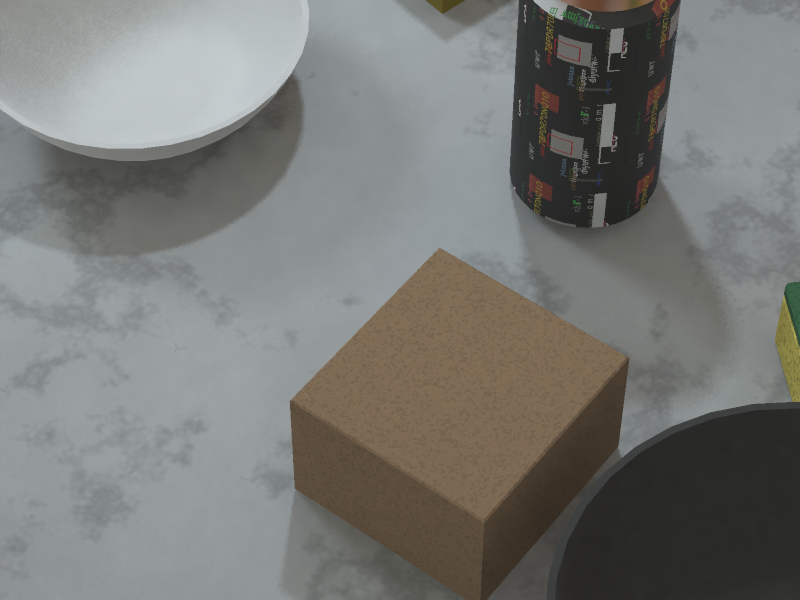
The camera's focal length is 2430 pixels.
When you look at this photo, can you tell me which of the two, the box located at (x=458, y=424) or the bowl located at (x=144, y=70), is positioned farther away from the camera that took it? Format: JSON
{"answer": "bowl"}
For this image, determine the depth of the surface at (x=321, y=102). I need it in centimetres. Round it. Format: JSON
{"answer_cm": 108}
Camera distance of the surface at (x=622, y=365)? I need it in centimetres. Round it. Format: JSON
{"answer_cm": 92}
